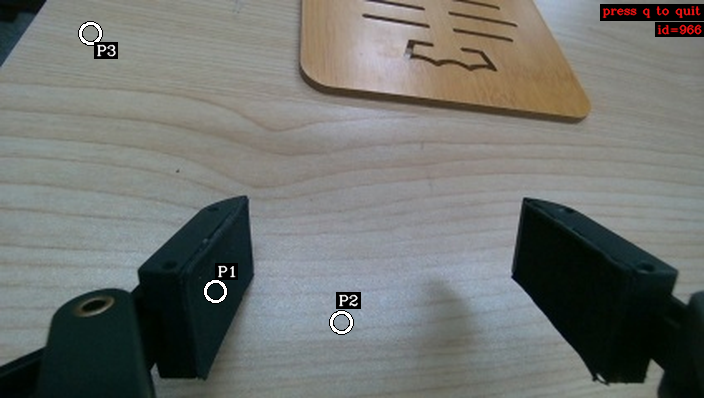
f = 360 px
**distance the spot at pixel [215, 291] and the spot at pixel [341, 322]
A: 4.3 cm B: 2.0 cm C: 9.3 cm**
A

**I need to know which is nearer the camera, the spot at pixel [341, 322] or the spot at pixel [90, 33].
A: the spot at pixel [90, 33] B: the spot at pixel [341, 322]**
B

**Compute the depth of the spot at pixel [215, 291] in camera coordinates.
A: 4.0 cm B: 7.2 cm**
B

